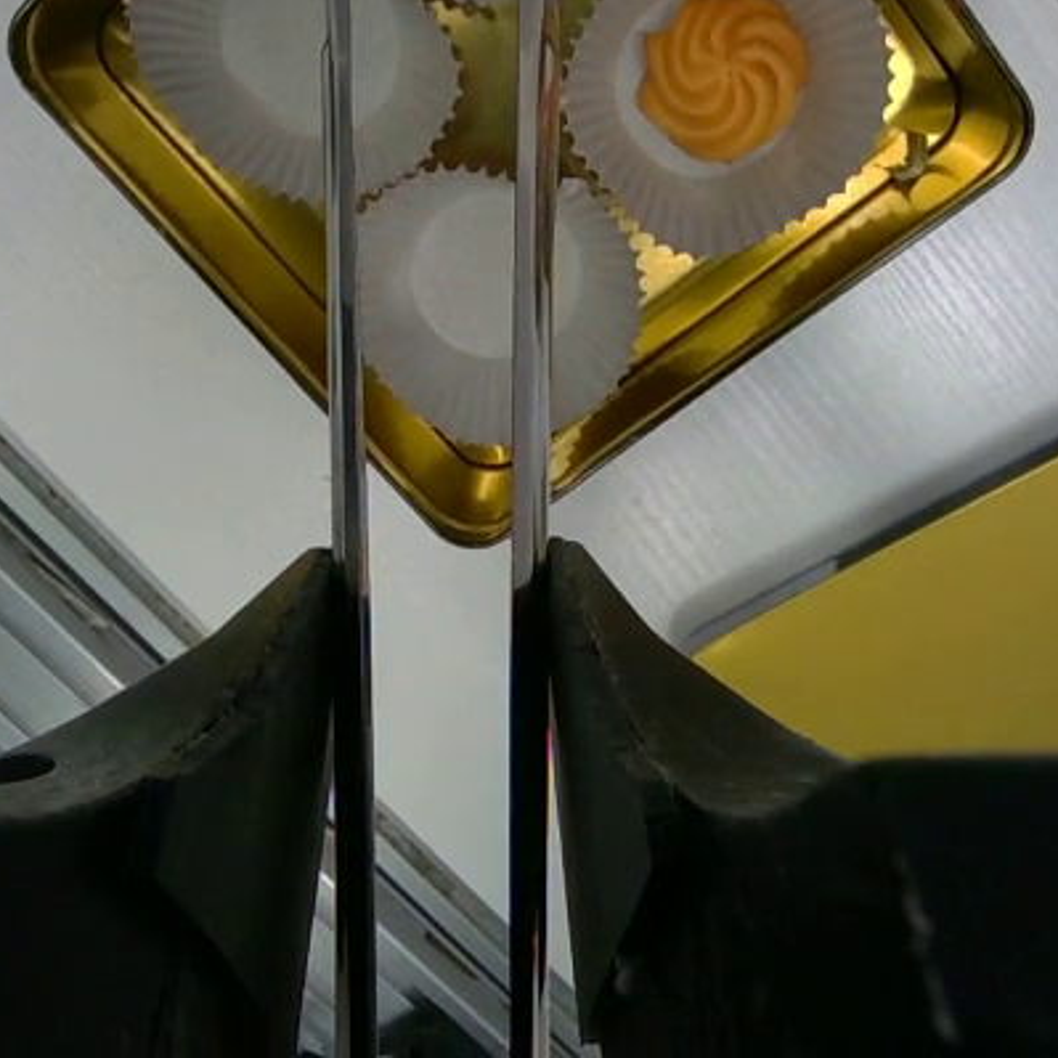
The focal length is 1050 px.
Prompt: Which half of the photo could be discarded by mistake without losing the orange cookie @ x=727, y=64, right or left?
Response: left

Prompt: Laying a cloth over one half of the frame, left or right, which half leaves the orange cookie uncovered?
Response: left

